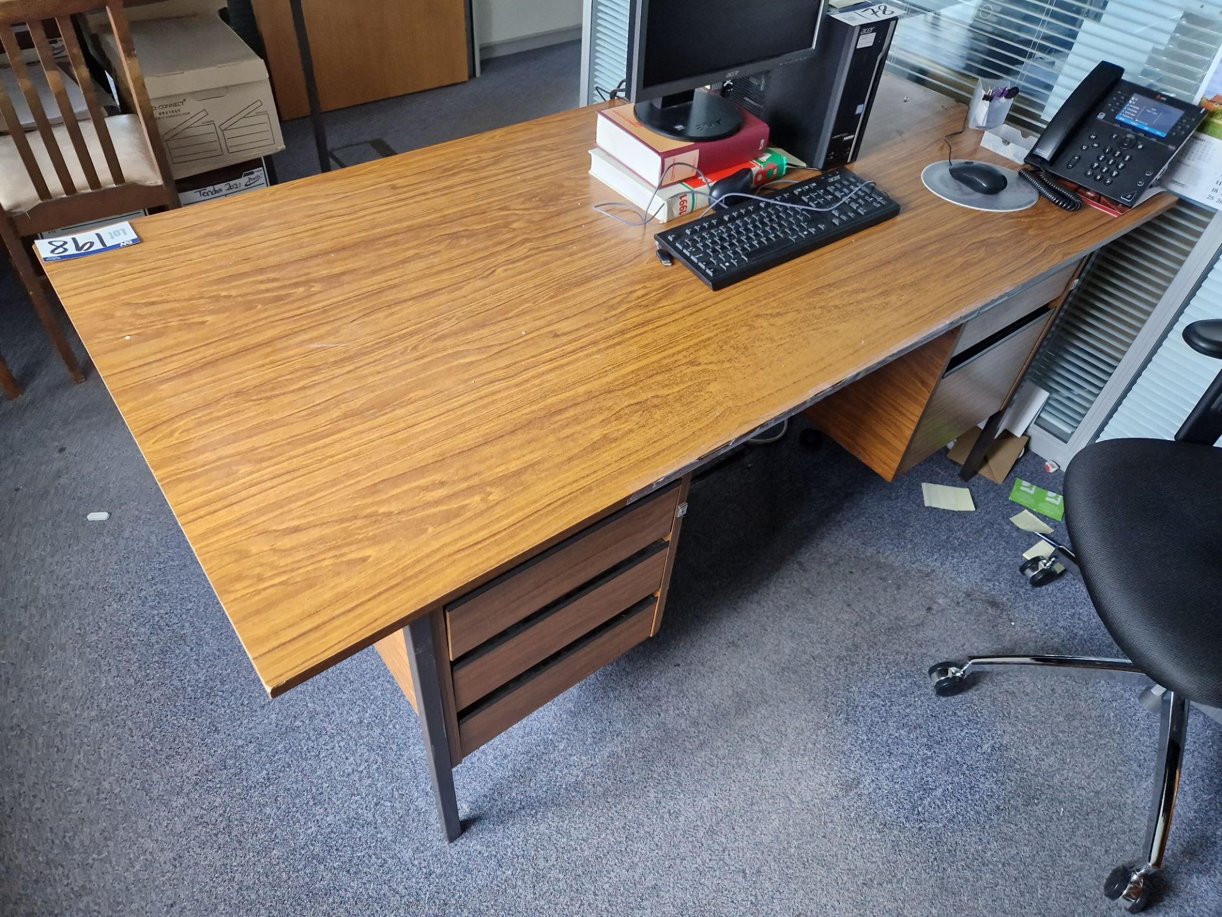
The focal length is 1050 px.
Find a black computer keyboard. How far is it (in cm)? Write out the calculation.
Position in the image: (775, 228)
Edge pixels: (674, 257), (890, 199)
Apparent size = sqrt((890 - 674)^2 + (257 - 199)^2) = 224 px
Real size: about 36.7 cm
Depth = focal length * real size / apparent size = 1050 * 36.7 / 224 = 172.0 cm
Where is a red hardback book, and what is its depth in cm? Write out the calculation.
Position in the image: (672, 151)
Edge pixels: (597, 143), (766, 152)
Apparent size = sqrt((766 - 597)^2 + (152 - 143)^2) = 169 px
Real size: about 28.5 cm
Depth = focal length * real size / apparent size = 1050 * 28.5 / 169 = 177.1 cm
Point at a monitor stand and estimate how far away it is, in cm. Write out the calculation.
Position in the image: (690, 115)
Edge pixels: (633, 111), (742, 119)
Apparent size = sqrt((742 - 633)^2 + (119 - 111)^2) = 109 px
Real size: about 18.7 cm
Depth = focal length * real size / apparent size = 1050 * 18.7 / 109 = 180.1 cm
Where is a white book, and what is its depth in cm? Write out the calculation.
Position in the image: (641, 188)
Edge pixels: (590, 163), (690, 212)
Apparent size = sqrt((690 - 590)^2 + (212 - 163)^2) = 111 px
Real size: about 19.0 cm
Depth = focal length * real size / apparent size = 1050 * 19.0 / 111 = 179.7 cm
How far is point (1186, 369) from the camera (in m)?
2.157
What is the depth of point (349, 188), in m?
1.768
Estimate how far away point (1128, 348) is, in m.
2.231
